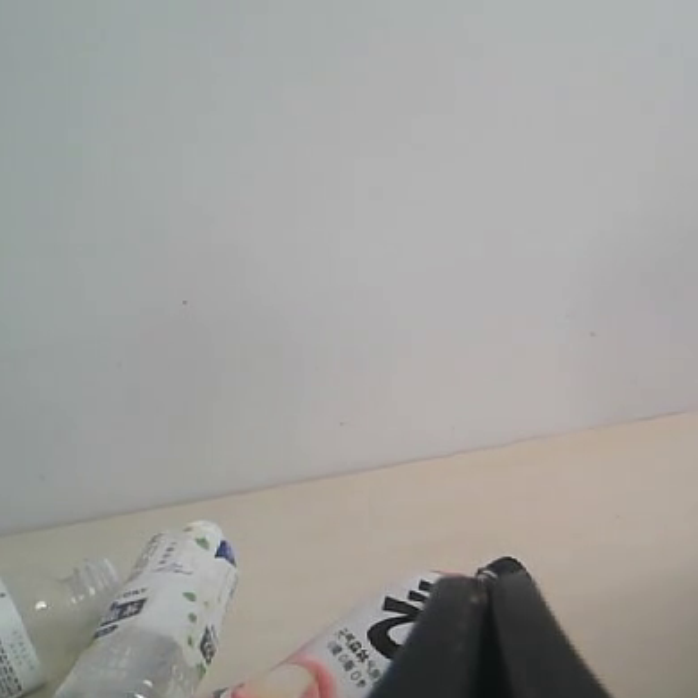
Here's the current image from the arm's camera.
(1) 10 centimetres forward along the gripper axis — would that still leave it short of the bottle @ (151, 652)? Write 1 for yes and 0 for no.
Solution: 1
(2) Which way is the bottle @ (151, 652) from the fingertips, left or right, and how far?
Solution: Left 15.4 centimetres
(3) Which one, up or down in the camera frame, makes the tool point straight at the bottle @ (151, 652)?
Solution: Down
